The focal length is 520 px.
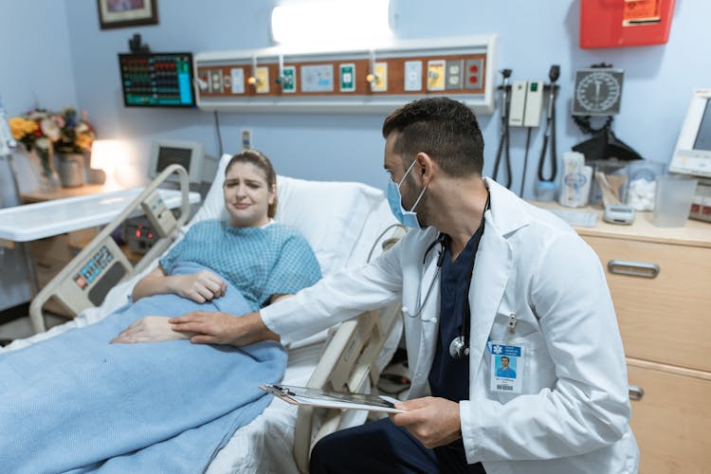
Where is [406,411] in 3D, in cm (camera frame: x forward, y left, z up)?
(107, -10, -36)

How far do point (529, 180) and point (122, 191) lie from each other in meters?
2.06

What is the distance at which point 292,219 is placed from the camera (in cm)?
221

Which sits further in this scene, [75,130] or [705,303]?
[75,130]

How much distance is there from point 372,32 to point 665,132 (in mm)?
1251

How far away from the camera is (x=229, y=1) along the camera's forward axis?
263cm

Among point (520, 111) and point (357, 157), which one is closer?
point (520, 111)

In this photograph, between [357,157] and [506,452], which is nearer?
[506,452]

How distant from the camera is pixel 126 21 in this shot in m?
3.00

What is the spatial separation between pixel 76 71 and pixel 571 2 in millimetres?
2966

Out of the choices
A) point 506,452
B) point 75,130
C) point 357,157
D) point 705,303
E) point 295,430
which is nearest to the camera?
point 506,452

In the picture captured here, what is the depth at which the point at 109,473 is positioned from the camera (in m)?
1.12

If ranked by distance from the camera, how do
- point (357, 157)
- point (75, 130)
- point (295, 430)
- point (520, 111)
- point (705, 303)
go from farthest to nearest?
1. point (75, 130)
2. point (357, 157)
3. point (520, 111)
4. point (705, 303)
5. point (295, 430)

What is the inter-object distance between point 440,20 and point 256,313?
4.80ft

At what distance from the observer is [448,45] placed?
6.92ft

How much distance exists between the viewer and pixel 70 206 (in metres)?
2.37

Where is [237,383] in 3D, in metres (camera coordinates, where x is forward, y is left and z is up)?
(1.45, 0.33, -0.41)

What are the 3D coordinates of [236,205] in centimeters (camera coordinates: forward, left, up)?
(195, 45, 12)

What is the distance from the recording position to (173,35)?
2861 mm

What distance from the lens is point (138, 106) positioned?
2.99 meters

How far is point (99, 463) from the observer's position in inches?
45.8

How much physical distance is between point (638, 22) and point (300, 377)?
5.44 feet

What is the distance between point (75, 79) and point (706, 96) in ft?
11.3
